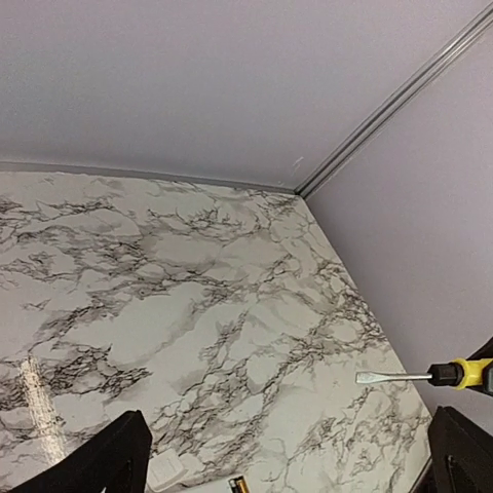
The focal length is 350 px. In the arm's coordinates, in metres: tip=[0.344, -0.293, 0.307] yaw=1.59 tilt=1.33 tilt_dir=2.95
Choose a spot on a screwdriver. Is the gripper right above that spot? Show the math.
Screwdriver: pixel (460, 374)
Spot straight below the gripper: (94, 488)
Offset right in the image ≈ 0.122 m
Offset up in the image ≈ 0.050 m
Image right, in the arm's axes = (cos(yaw), sin(yaw)) = (cos(1.59), sin(1.59)) = (-0.019, 1.000)
Image up, in the arm's axes = (-sin(yaw), cos(yaw)) = (-1.000, -0.019)
Move = offset right × image right + offset up × image up = 0.122 × (-0.019, 1.000) + 0.050 × (-1.000, -0.019) = (-0.052, 0.121) m
Goal = tip + move = (0.344, -0.293) + (-0.052, 0.121) = (0.292, -0.172) m
Distance to move = √((-0.052)² + 0.121²) = 0.132 m
Lined up (within 0.02 m)? 0.132 ≥ 0.02, so no
